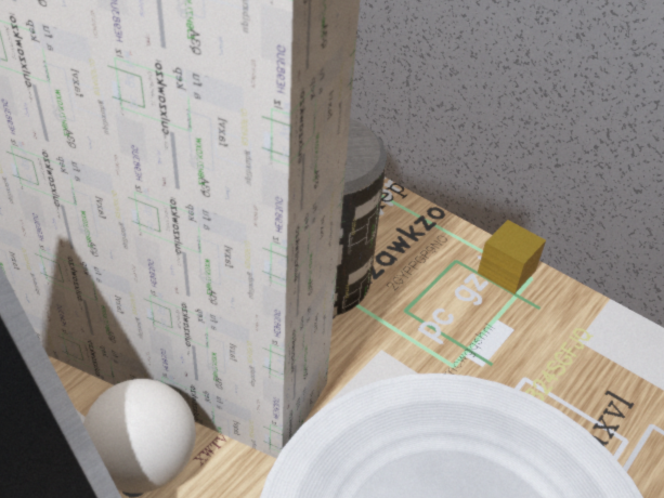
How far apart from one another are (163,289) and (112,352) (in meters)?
0.082

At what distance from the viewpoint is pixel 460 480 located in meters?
0.441

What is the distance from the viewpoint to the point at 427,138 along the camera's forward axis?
1.046 metres

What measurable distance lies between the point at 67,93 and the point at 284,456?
214 mm

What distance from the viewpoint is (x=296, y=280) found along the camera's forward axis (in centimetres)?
35.9

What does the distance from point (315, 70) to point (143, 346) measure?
0.202 m

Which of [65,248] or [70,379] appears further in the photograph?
[70,379]

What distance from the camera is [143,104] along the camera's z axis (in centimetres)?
31.5

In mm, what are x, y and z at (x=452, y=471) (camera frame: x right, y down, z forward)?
(65, 120, 444)

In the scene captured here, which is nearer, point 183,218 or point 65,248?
point 183,218

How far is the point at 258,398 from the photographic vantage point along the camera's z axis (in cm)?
41.6

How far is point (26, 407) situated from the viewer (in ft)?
1.094

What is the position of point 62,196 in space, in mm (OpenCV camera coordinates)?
(-123, -24, 377)

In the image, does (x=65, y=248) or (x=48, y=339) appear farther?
(x=48, y=339)

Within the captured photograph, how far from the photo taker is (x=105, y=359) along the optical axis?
0.460m

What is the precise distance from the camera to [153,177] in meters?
0.340

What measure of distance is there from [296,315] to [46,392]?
0.367 ft
